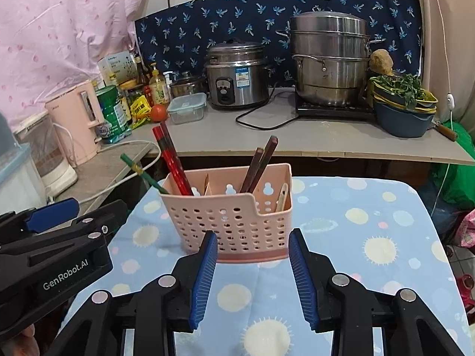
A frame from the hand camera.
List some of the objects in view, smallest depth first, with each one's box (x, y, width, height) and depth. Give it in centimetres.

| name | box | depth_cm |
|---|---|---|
| pink plastic basket | [161, 164, 131, 99] | 32.1 |
| red chopsticks | [152, 123, 42, 73] | 32.4 |
| pink electric kettle | [44, 81, 61, 85] | 53.4 |
| blue plastic basin | [374, 100, 60, 38] | 59.0 |
| stainless steel steamer pot | [277, 12, 106, 94] | 60.1 |
| black induction cooker | [295, 92, 80, 30] | 69.5 |
| green can | [96, 85, 33, 59] | 73.2 |
| silver rice cooker | [205, 42, 63, 67] | 77.3 |
| clear plastic container | [167, 93, 40, 32] | 77.7 |
| red tomato | [150, 104, 18, 18] | 84.4 |

